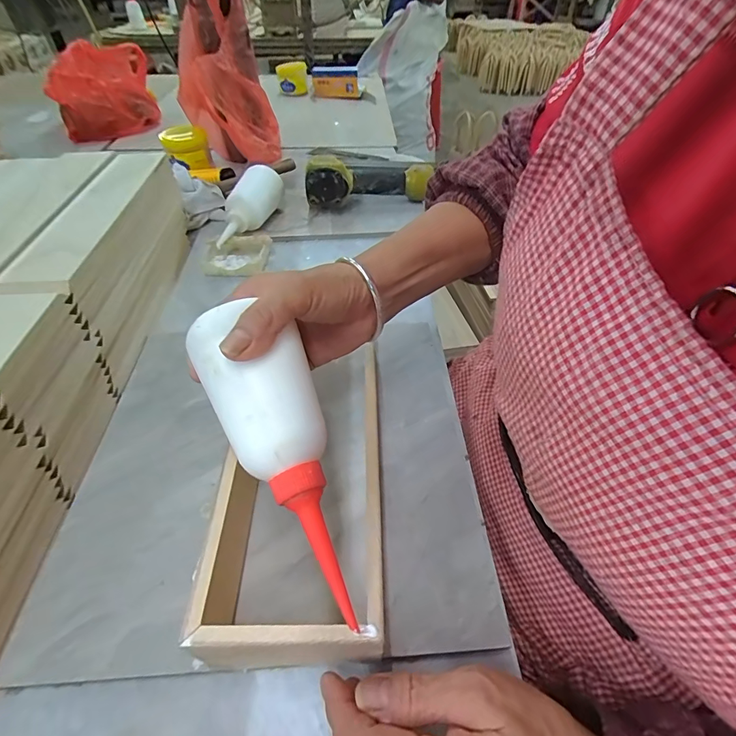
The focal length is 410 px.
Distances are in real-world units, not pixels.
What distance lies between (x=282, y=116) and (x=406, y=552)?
111.6 centimetres

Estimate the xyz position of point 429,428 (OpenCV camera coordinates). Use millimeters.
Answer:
(54, 52, 356)

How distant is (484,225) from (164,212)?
0.380 meters

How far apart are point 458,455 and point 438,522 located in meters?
0.063

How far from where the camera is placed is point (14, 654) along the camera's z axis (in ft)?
0.789

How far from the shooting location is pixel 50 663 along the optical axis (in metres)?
0.237

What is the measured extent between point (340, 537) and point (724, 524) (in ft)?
0.720

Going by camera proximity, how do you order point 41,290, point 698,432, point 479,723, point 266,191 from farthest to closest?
point 266,191, point 41,290, point 479,723, point 698,432

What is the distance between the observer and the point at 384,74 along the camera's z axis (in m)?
1.838

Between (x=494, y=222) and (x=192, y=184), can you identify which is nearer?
(x=494, y=222)

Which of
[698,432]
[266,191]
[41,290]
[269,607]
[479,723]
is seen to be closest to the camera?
[698,432]

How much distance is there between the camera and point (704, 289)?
143mm

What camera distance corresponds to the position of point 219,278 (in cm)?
52.5

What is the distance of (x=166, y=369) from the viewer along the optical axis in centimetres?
40.4

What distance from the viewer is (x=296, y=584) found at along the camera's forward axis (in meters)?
0.271

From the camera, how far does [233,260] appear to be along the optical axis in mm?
541

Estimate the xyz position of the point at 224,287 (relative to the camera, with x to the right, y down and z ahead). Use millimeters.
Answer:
(-184, -103, 523)

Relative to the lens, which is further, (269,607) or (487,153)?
(487,153)

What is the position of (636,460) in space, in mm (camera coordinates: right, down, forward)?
(95, 33, 145)

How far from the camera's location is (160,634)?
0.249 m

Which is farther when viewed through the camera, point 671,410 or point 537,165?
point 537,165

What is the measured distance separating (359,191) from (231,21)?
328 mm

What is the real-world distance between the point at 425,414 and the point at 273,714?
0.231 m
